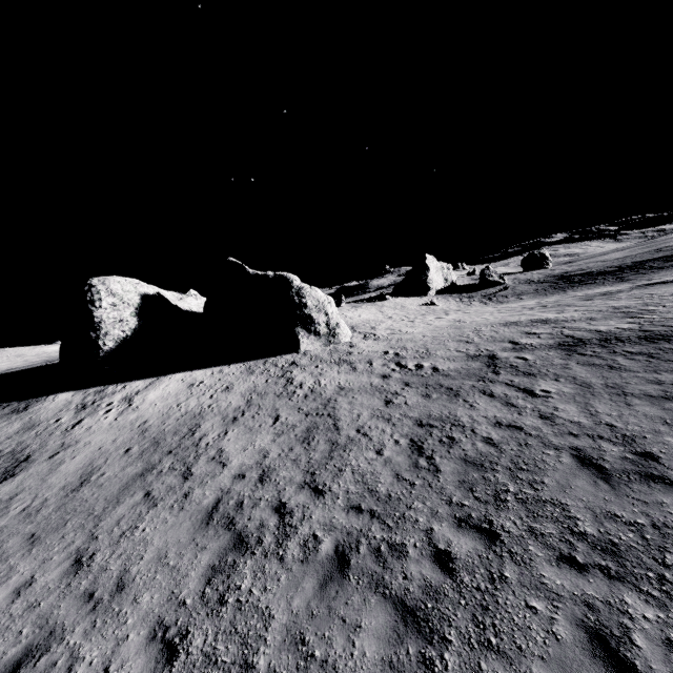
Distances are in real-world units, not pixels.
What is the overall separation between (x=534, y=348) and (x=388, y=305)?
35.3m

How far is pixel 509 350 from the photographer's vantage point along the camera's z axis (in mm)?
16375

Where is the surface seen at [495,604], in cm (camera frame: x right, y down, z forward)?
(241, 405, 509)

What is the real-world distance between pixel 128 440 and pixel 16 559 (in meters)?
6.01

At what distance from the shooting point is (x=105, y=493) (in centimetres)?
1070

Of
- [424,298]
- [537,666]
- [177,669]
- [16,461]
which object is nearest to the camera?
[537,666]

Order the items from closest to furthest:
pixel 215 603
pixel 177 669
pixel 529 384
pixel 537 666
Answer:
pixel 537 666 → pixel 177 669 → pixel 215 603 → pixel 529 384

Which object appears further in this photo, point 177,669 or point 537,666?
point 177,669

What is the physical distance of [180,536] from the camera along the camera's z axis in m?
8.16

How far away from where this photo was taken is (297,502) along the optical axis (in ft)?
28.0

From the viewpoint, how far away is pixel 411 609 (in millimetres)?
5305

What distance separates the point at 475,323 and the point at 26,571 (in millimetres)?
26115

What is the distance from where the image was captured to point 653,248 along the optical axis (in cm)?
5675

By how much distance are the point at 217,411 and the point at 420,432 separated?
9.72 metres

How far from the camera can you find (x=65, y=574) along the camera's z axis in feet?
25.2

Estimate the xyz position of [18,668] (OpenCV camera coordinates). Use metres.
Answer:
(-5.45, 5.68, 5.77)

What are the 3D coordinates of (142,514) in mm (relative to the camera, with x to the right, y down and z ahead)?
(-5365, 4929, 9305)

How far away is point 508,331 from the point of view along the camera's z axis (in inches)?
802

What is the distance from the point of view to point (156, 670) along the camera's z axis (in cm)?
527

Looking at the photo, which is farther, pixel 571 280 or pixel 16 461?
pixel 571 280

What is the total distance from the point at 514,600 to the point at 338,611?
2.76m

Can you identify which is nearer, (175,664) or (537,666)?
(537,666)

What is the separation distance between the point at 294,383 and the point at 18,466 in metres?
11.8
